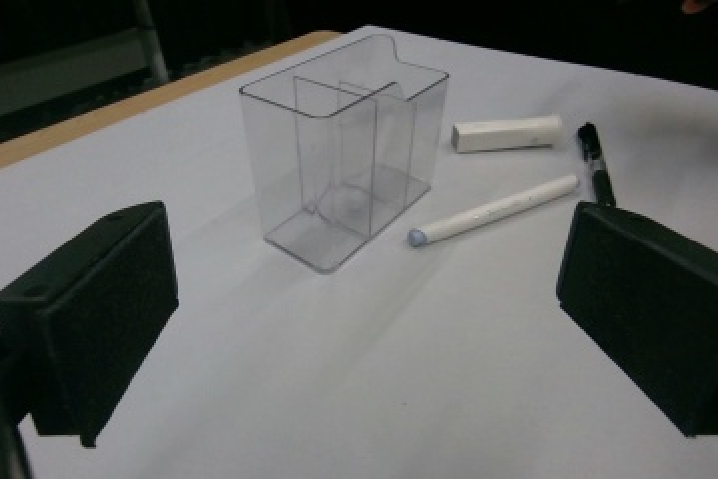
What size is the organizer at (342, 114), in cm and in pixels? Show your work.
Actual size: about 12.4 cm
Edge pixels: (337, 48), (369, 238)
Size in the image = sqrt((369 - 337)^2 + (238 - 48)^2) = 193 px
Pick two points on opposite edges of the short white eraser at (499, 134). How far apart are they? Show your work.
Actual size: about 9.1 cm
Edge pixels: (453, 138), (560, 130)
Size in the image = sqrt((560 - 453)^2 + (138 - 130)^2) = 107 px
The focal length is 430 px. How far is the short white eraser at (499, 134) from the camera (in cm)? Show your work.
Depth = focal length * actual size / size in the image = 430 * 9.1 / 107 = 36.6 cm
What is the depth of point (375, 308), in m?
0.244
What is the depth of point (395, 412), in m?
0.197
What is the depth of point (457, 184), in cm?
33.7
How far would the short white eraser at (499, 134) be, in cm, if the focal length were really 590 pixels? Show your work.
Depth = focal length * actual size / size in the image = 590 * 9.1 / 107 = 50.2 cm
